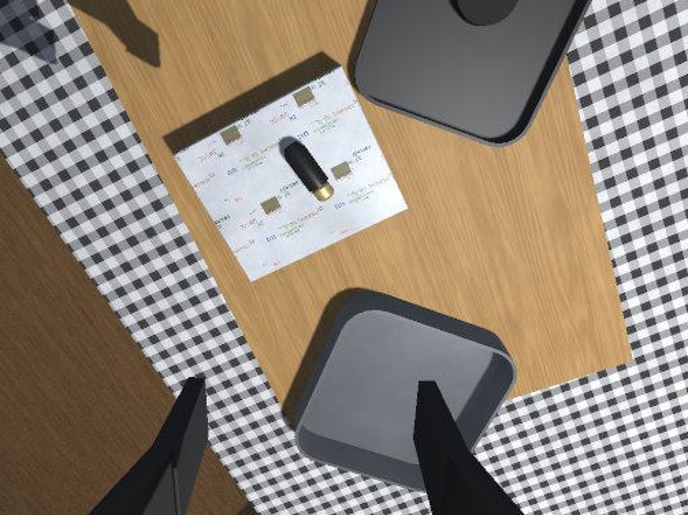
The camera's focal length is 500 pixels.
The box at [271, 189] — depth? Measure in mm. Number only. 441
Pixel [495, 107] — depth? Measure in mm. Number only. 457
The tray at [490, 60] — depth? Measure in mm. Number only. 441
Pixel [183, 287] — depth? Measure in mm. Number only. 522
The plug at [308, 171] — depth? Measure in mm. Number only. 415
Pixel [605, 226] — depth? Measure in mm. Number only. 513
